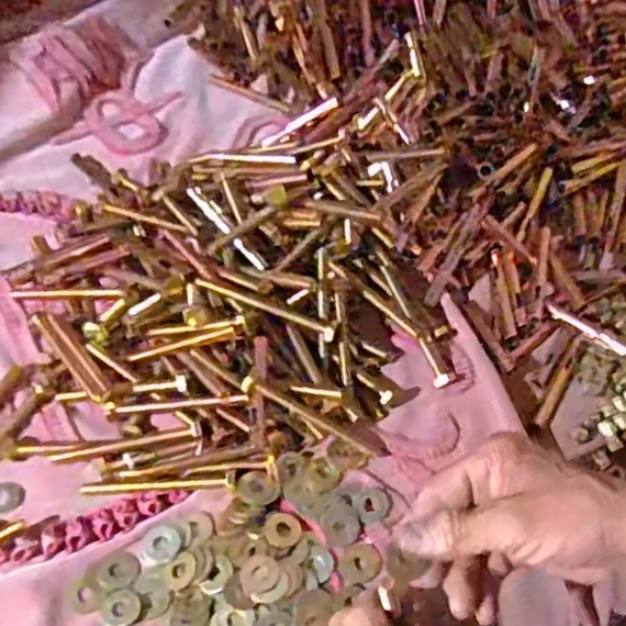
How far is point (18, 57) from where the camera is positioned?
2.457 ft

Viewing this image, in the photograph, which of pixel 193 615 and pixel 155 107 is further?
pixel 155 107

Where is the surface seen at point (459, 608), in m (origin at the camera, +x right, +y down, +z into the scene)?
(0.077, 0.157, 0.361)

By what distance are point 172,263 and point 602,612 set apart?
400 mm

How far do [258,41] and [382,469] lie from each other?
0.479m

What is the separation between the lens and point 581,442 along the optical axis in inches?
19.95

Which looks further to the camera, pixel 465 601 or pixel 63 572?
pixel 63 572

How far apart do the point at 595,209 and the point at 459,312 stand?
16.7cm

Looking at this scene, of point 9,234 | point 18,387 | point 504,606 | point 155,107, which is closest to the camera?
point 504,606

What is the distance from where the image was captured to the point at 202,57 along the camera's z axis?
0.798 meters

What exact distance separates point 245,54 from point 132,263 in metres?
0.280

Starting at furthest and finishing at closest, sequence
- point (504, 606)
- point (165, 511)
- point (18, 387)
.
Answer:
1. point (18, 387)
2. point (165, 511)
3. point (504, 606)

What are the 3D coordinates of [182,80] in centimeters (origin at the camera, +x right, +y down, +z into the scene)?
(-12.0, -22.1, 78.0)

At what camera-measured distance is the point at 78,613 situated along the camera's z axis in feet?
1.543

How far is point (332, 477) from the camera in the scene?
0.511m

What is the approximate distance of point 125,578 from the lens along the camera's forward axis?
481 mm

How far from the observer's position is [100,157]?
0.718 metres

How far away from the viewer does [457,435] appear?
520 mm

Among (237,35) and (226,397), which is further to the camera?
(237,35)

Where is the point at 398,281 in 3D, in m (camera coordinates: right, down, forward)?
(0.069, -0.023, 0.578)

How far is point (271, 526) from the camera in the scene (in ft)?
1.596

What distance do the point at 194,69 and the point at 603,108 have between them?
40.1 cm

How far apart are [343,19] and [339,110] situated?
128 mm
